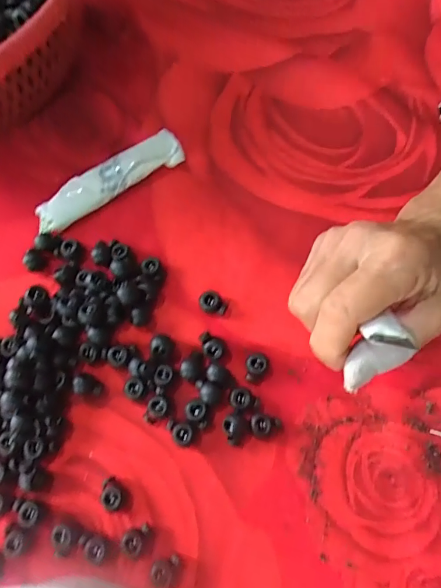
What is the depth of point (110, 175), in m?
0.302
